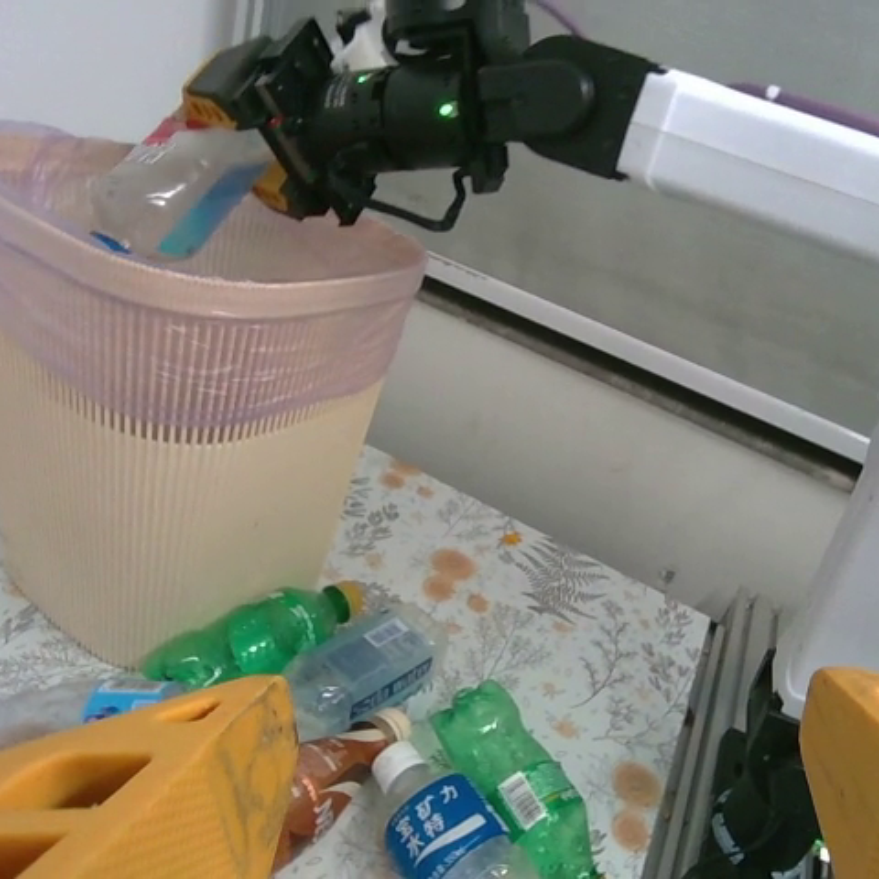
Relative to the bottle near 442,832, which way is the bin near 178,412 in the photo: right or left?
Left

Tell me whether the bottle near 442,832 needs to go down or up in the image to reach the bin near 178,412.
Up

